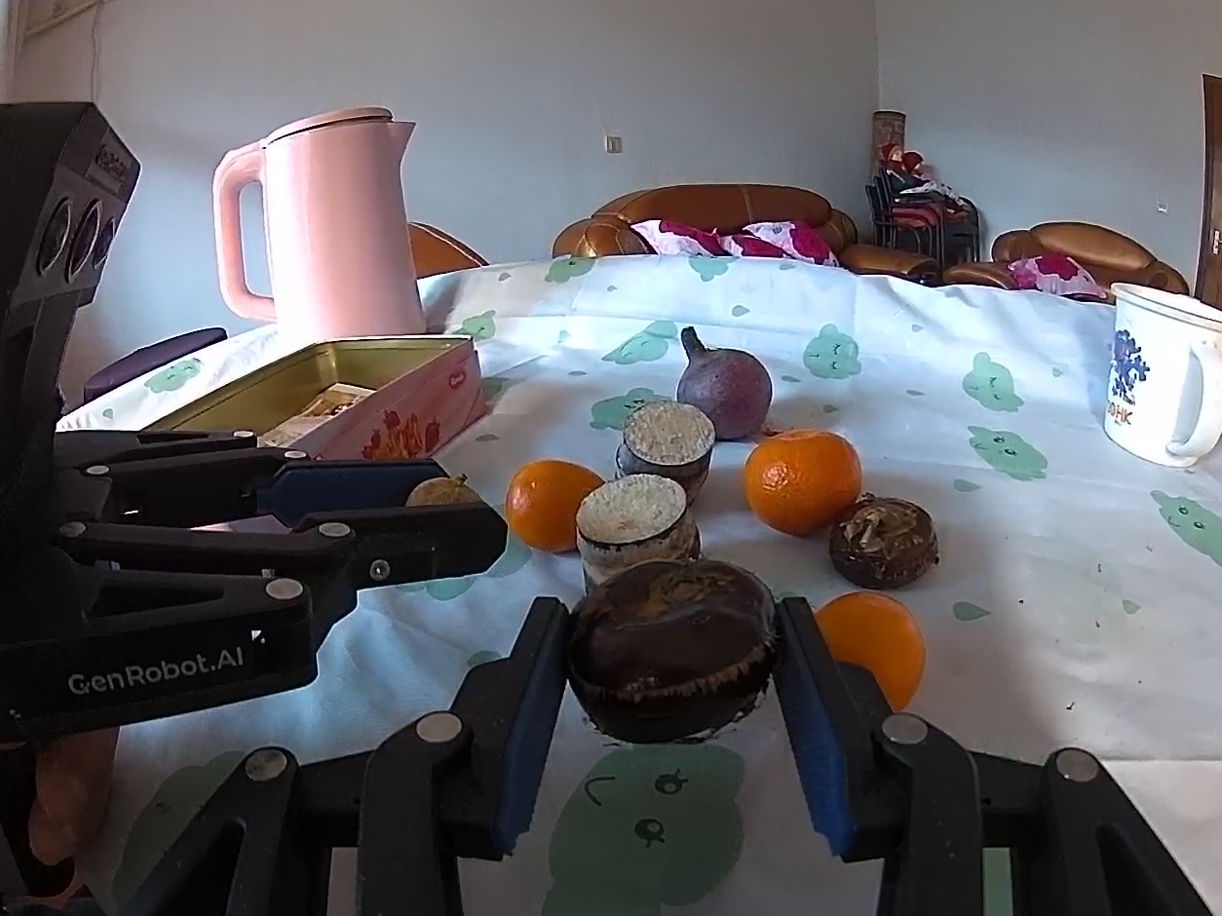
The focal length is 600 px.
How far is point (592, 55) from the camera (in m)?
2.567
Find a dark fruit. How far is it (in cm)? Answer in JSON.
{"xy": [671, 649], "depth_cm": 9.9}
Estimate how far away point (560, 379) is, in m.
0.412
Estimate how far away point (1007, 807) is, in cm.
6.1
